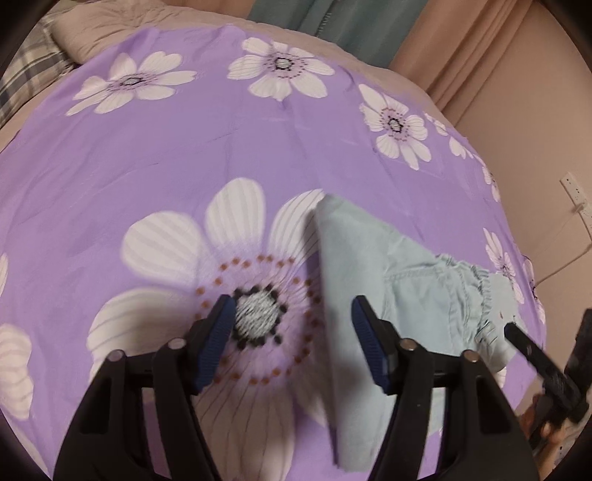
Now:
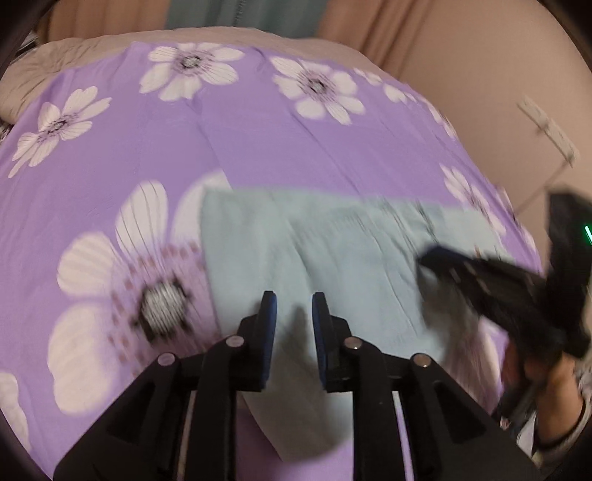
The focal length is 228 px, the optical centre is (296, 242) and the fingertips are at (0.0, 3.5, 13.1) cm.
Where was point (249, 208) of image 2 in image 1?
[363, 228]
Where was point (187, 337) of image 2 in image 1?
[276, 350]
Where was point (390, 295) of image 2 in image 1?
[449, 341]
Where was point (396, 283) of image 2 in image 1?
[453, 333]
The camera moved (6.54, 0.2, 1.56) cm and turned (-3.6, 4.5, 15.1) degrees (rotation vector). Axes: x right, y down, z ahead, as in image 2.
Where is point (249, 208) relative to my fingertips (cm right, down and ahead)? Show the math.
Same point in image 1: (363, 228)
Lens distortion: small
With the camera's turn undone = (363, 228) rotated by (3.6, -4.5, -15.1) degrees = (337, 200)
Parallax in x = 337 - 249 = 88 px
Pixels from centre = 337 - 296 = 41 px
Depth = (focal length * move right - pixels from centre * move ahead) / parallax = (228 * 6.54 - 41 * 1.56) / 88 = (1491.12 - 63.96) / 88 = 1427.16 / 88 = 16.2 cm
Right of the camera = (x - centre x) * depth / focal length = (249 - 296) * 16.2 / 228 = -3.3 cm
Down from the camera = (y - centre y) * depth / focal length = (208 - 242) * 16.2 / 228 = -2.4 cm
Offset = (right, down, depth) - fingertips = (-3.3, -2.4, 16.2) - (0.0, 3.5, 13.1) = (-3.3, -5.9, 3.1) cm
Between the fingers? no
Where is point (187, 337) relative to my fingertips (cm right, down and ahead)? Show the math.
Same point in image 1: (276, 350)
Lens distortion: too large to triangulate
Estimated depth: about 12.7 cm
Right of the camera: about -7.2 cm
Down from the camera: about 6.3 cm
Offset = (right, down, depth) - fingertips = (-7.2, 6.3, 12.7) - (0.0, 3.5, 13.1) = (-7.2, 2.8, -0.4) cm
Between the fingers? no
